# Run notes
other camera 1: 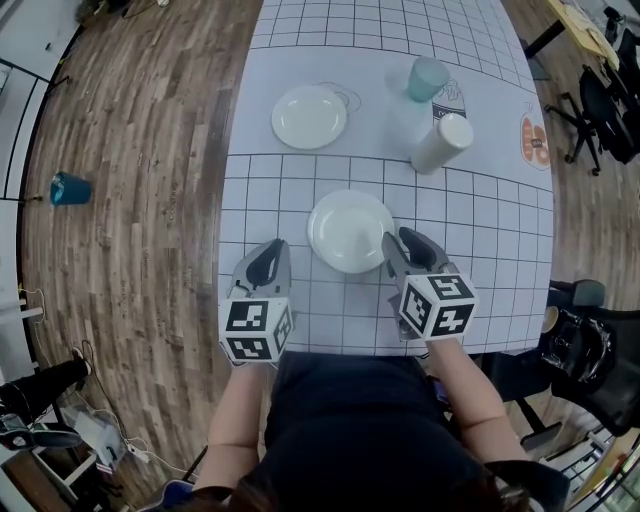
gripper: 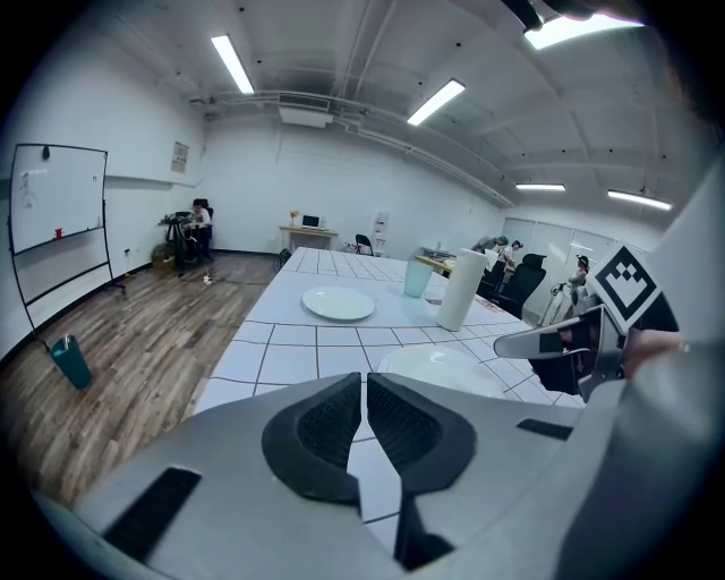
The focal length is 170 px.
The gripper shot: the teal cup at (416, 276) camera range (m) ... 0.48
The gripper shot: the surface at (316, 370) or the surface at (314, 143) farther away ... surface at (314, 143)
